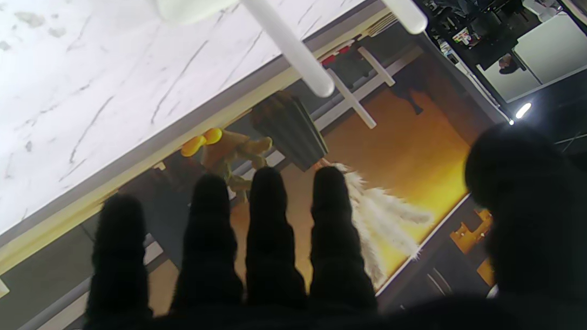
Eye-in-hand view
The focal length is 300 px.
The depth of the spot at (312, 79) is 0.140m.
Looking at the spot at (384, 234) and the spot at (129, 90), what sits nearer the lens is the spot at (129, 90).
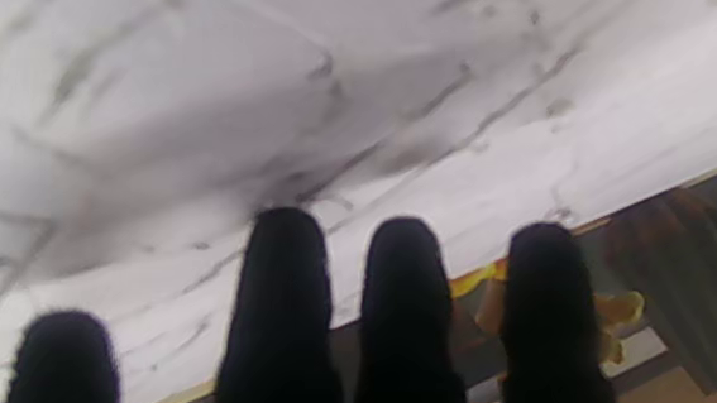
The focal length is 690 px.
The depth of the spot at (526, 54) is 0.123m.
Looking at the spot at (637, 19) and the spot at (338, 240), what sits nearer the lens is the spot at (637, 19).
